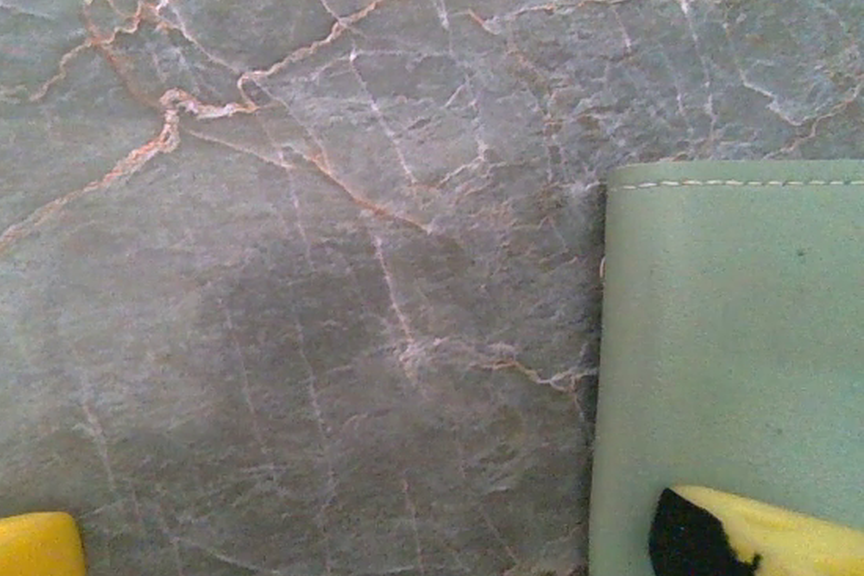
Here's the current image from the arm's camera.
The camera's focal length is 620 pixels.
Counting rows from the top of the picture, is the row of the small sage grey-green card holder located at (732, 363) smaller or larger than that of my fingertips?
Smaller.

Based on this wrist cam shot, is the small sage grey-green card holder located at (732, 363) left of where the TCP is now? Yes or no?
No.

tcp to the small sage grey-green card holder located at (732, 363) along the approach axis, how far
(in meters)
0.008

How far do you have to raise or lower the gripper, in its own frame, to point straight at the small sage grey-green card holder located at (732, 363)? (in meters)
0.024 up

